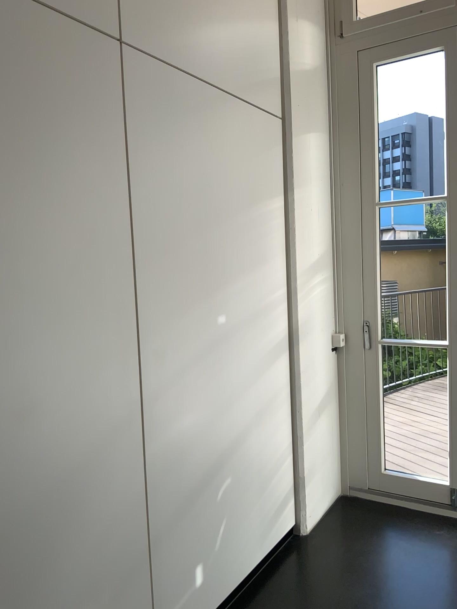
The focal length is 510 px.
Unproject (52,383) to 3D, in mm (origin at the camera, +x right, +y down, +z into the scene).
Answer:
(-475, 216, 1363)

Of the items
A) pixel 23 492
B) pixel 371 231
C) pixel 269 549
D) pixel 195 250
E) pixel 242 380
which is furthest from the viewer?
pixel 371 231

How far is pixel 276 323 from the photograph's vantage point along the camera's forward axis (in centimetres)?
252

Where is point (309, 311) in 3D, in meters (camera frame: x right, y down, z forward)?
(0.43, 0.05, 2.75)

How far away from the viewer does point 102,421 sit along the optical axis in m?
1.52

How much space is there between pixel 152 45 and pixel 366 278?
5.80 feet

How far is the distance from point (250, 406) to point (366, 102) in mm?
1834

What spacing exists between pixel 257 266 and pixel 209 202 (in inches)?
18.2

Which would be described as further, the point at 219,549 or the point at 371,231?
the point at 371,231

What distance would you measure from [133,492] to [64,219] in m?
0.89

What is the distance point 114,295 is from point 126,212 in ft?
0.88

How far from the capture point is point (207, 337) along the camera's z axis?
200 centimetres

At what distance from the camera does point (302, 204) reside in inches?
105

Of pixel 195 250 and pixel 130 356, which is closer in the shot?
pixel 130 356

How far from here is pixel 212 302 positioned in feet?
6.65

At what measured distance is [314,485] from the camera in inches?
110

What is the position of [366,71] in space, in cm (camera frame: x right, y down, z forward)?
(77, -130, 284)

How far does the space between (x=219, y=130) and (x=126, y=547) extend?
1.57 m

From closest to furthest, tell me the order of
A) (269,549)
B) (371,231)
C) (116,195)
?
(116,195) < (269,549) < (371,231)

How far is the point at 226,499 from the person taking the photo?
2.12m

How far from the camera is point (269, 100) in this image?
242 centimetres

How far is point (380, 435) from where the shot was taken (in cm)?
299

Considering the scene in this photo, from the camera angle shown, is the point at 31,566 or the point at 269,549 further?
the point at 269,549
